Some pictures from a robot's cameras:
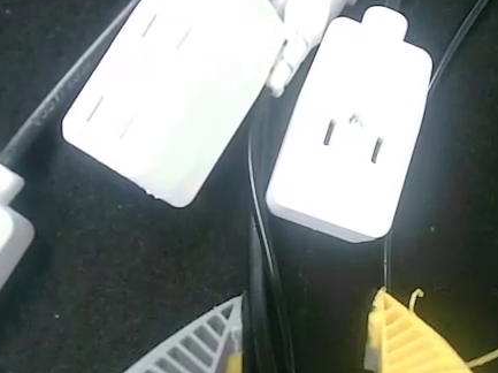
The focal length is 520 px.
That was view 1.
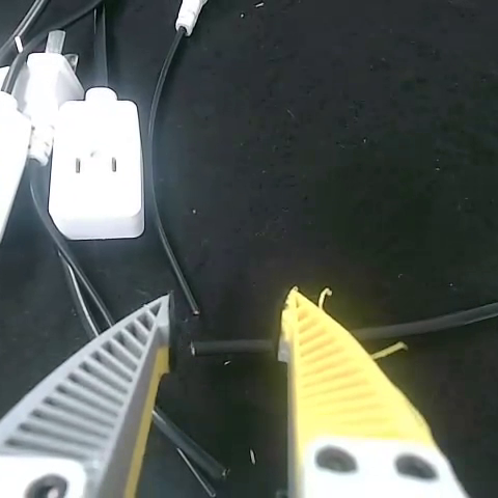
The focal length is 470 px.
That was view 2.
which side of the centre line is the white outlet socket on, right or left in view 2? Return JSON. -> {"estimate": "left"}
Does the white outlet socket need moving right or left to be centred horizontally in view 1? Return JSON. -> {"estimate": "left"}
